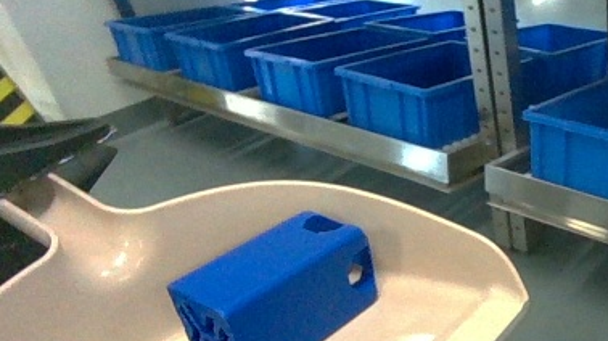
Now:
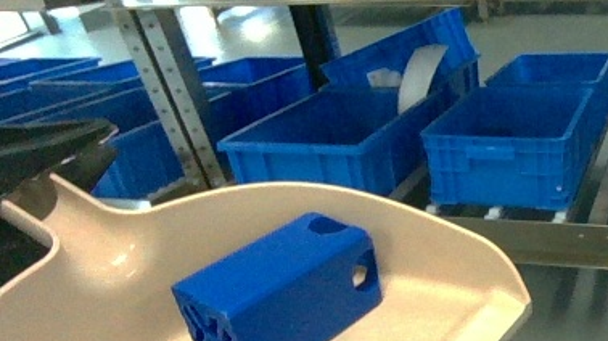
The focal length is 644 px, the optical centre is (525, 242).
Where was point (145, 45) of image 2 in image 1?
[479, 5]
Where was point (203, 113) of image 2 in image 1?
[513, 78]
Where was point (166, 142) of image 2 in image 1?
[472, 100]
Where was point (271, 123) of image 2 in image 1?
[573, 98]
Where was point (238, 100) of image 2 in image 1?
[539, 68]
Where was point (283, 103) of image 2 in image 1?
[578, 77]
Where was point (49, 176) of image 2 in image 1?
moved
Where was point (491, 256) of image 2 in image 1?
moved
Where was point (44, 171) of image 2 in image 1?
moved
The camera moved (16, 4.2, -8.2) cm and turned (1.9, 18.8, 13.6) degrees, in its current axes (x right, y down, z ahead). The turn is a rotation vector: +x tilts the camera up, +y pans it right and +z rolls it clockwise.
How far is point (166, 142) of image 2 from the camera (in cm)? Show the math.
Match in image 1: (472, 100)
Lens distortion: small
With the camera's turn undone = (472, 100) rotated by (-1.9, -18.8, -13.6) degrees = (214, 154)
Shift in x = 214 − 166 = 48 px
Pixels from centre = 214 − 525 = -311 px
Depth = (focal length × move right − pixels from centre × move ahead) / shift = (644 × 16 − (-311) × (-8.2)) / 48 = (10304 − 2550.2) / 48 = 7753.8 / 48 = 161.5 cm
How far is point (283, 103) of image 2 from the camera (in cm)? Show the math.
Match in image 1: (578, 77)
Lens distortion: small
With the camera's turn undone = (578, 77) rotated by (-1.9, -18.8, -13.6) degrees = (326, 111)
Shift in x = 326 − 283 = 43 px
Pixels from centre = 326 − 525 = -199 px
Depth = (focal length × move right − pixels from centre × move ahead) / shift = (644 × 16 − (-199) × (-8.2)) / 43 = (10304 − 1631.8) / 43 = 8672.2 / 43 = 201.7 cm
